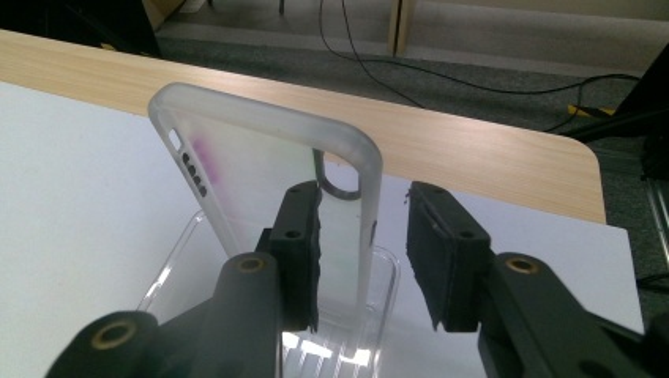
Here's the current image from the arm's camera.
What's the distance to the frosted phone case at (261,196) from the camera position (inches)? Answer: 5.0 inches
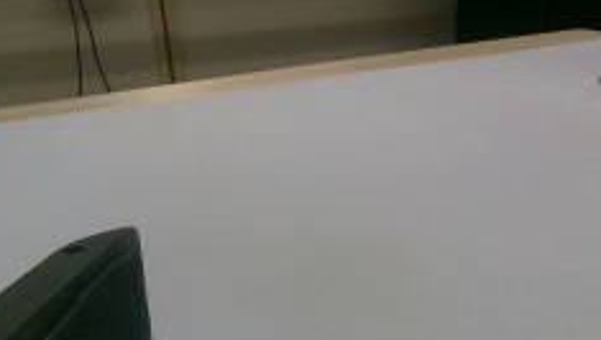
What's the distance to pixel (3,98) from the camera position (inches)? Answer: 53.4 inches
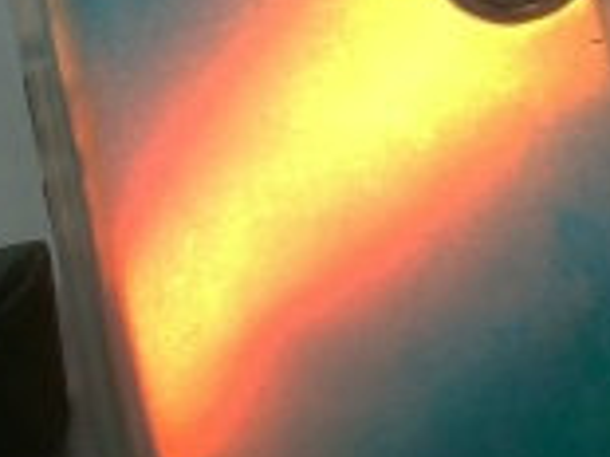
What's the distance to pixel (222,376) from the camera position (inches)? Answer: 3.6 inches
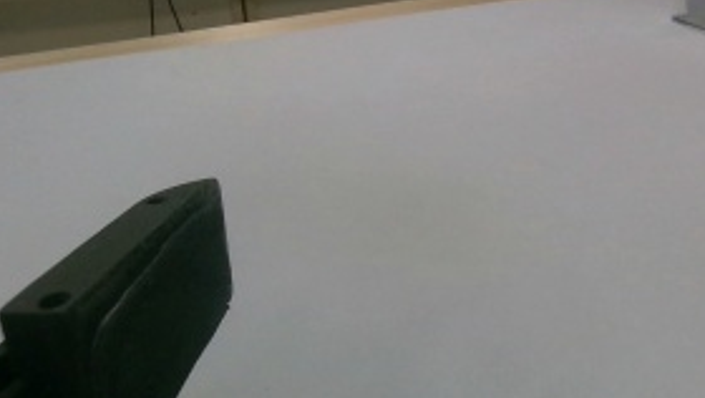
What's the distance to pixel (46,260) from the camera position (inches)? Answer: 9.1 inches
